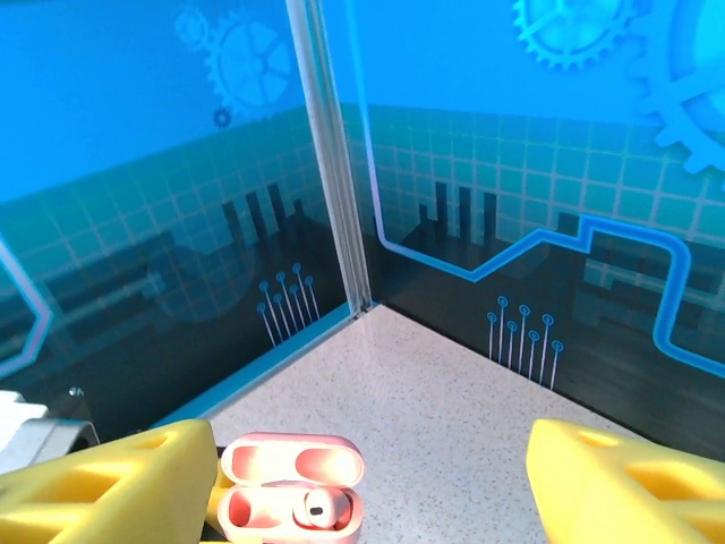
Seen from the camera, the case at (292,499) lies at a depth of 0.186 m.
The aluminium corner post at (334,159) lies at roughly 0.799 m from the camera.
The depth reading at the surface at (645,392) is 0.563 m.
